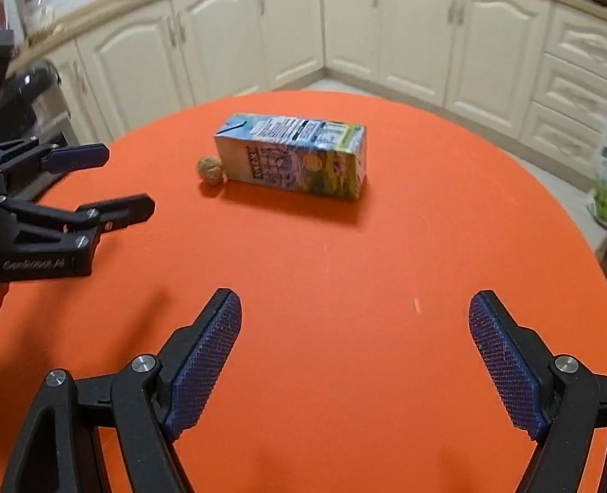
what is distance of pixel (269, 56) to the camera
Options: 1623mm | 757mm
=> 1623mm
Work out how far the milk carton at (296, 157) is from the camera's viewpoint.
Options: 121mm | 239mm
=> 239mm
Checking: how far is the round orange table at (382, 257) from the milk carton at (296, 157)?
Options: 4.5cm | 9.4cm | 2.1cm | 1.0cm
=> 9.4cm
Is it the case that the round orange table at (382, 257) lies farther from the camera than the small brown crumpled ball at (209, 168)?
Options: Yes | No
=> No
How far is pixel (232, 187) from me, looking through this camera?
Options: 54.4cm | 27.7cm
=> 27.7cm
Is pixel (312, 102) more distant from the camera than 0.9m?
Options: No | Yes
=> No
